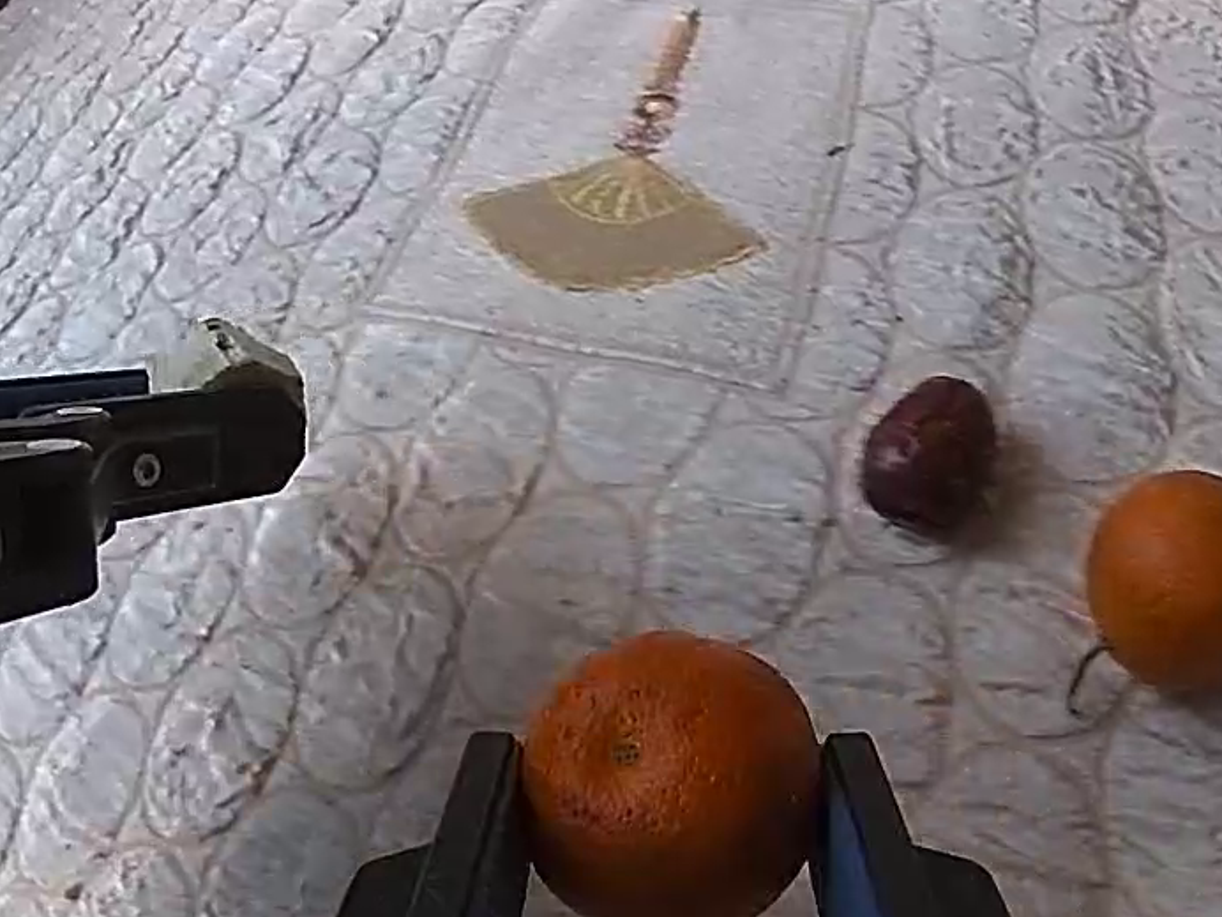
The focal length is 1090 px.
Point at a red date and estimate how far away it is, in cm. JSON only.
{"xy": [927, 449], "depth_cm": 17.4}
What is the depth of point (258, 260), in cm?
27.2
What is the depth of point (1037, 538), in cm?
17.8
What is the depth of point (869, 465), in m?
0.181
